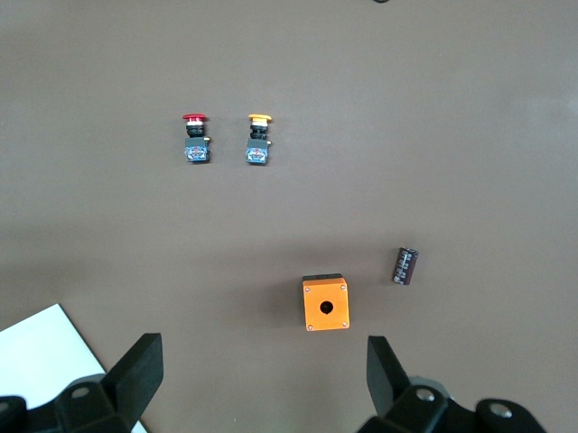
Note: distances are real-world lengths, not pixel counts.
Straight-line distance, the spot at column 146, row 35 to the spot at column 207, row 419: 0.709 meters.
The picture puts the spot at column 135, row 148 at a depth of 0.608 meters.
From the spot at column 135, row 148 to the spot at column 62, row 61 it is 0.188 meters.
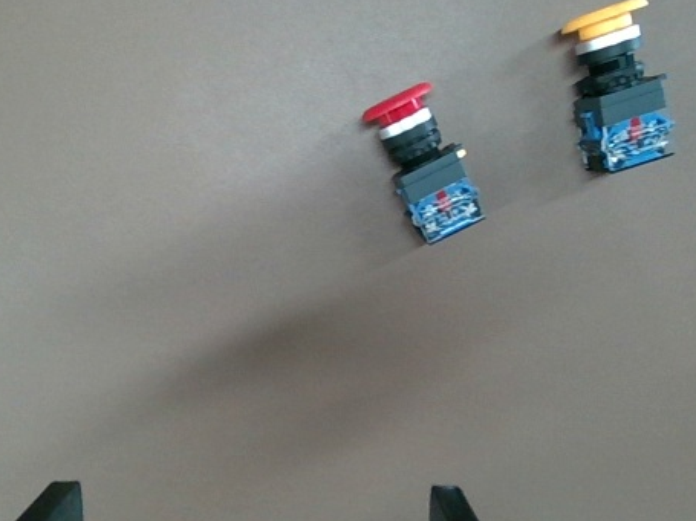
Straight-line distance, the spot at column 695, row 159 to the spot at column 106, row 19: 0.332 meters.
The picture puts the spot at column 106, row 19 at a depth of 0.314 meters.
From the spot at column 406, row 240 to the spot at column 95, row 405 it is 0.213 meters.
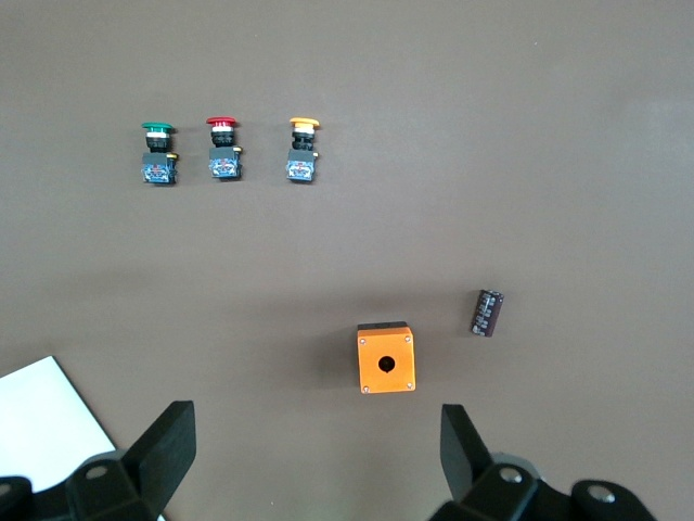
Straight-line distance, the spot at column 63, row 314 to the spot at column 62, row 419: 0.147 meters.
The picture puts the spot at column 95, row 23 at a depth of 0.554 meters.
From the spot at column 384, row 216 to the spot at column 594, row 296 it is 0.325 meters.
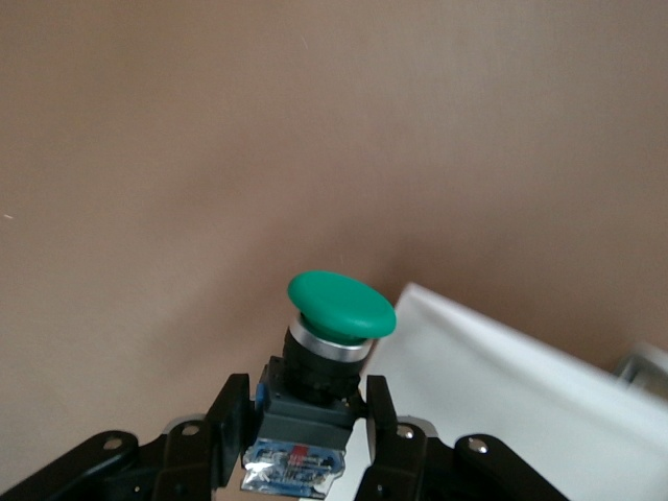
Straight-line distance, the spot at column 564, row 123 to the spot at column 271, row 361: 0.255 meters.
The picture puts the spot at column 572, row 122 at a depth of 0.274 meters.
From the spot at column 65, row 397 to the spot at column 165, row 181 it is 0.257 meters.
